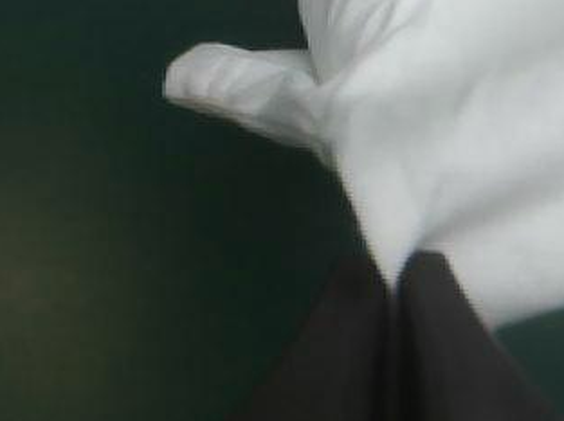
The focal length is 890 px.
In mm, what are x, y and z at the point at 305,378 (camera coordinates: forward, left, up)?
(88, -2, -16)

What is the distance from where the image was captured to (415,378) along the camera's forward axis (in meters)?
0.092

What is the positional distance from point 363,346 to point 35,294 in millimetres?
191

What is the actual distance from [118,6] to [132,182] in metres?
0.050

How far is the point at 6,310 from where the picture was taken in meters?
0.270

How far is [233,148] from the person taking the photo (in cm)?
25.5

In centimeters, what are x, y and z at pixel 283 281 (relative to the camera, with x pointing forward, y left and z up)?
(26.0, -0.1, -2.0)

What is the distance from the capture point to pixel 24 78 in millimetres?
259

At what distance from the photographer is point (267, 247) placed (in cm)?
25.9

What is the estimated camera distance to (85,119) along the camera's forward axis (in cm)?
25.9

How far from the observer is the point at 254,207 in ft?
0.844

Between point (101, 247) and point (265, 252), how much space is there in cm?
4.6

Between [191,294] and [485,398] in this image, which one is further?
[191,294]

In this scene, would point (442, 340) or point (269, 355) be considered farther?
point (269, 355)

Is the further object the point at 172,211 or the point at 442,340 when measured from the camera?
the point at 172,211

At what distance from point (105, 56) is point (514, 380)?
0.637 feet

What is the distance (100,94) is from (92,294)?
0.057 metres

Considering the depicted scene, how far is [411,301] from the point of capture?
0.333 ft

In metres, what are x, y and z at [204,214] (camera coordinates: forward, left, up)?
(0.259, 0.022, -0.001)

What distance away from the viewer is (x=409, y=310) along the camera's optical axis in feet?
0.328

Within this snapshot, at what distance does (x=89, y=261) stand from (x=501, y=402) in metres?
0.198
